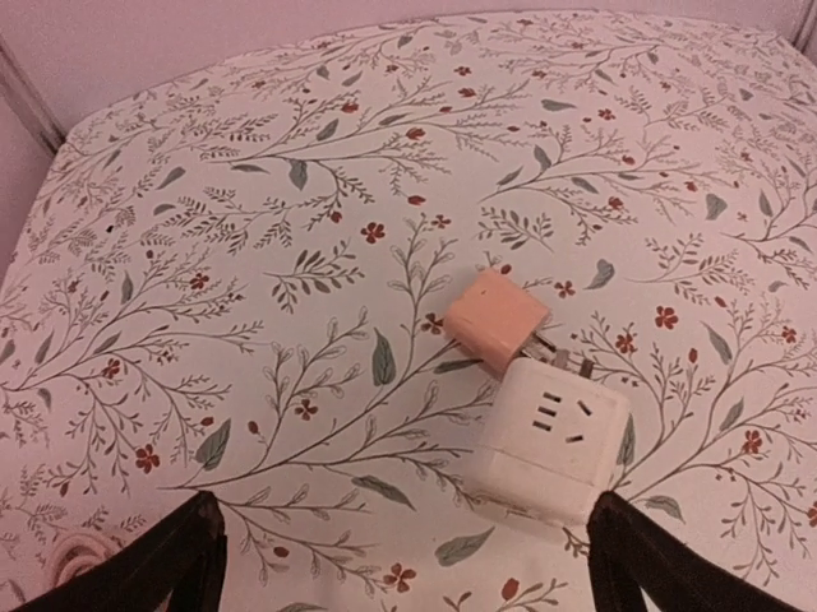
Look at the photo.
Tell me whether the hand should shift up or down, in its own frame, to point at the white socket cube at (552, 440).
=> down
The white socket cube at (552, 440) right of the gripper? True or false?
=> true
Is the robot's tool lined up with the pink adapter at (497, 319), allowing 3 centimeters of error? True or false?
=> false
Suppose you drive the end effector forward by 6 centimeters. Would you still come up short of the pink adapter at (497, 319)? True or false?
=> true
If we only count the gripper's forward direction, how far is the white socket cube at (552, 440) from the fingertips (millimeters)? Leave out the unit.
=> 58
